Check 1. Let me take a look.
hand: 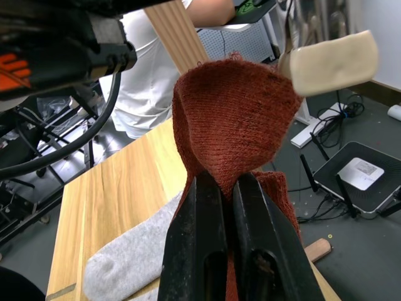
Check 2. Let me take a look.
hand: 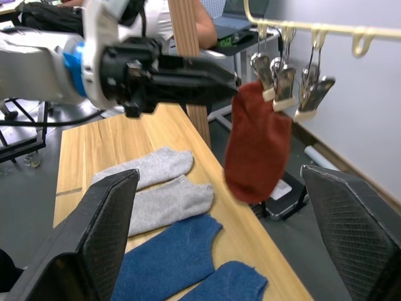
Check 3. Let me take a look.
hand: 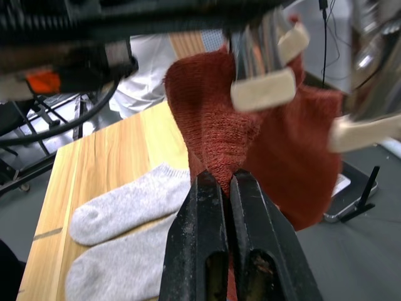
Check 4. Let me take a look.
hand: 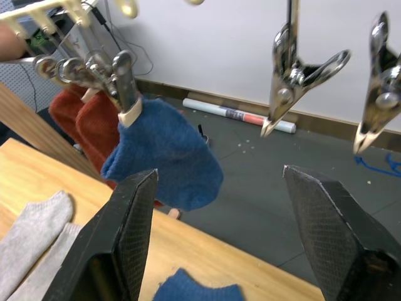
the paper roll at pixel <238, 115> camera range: 126.0 cm
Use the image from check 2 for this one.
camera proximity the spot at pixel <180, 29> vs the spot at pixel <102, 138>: the spot at pixel <180, 29>
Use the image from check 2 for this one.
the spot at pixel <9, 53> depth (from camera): 19.5 cm
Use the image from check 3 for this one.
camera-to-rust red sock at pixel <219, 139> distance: 9.3 cm
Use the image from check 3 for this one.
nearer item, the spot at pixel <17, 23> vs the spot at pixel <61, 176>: the spot at pixel <17, 23>
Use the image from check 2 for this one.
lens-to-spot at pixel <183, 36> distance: 50.0 cm
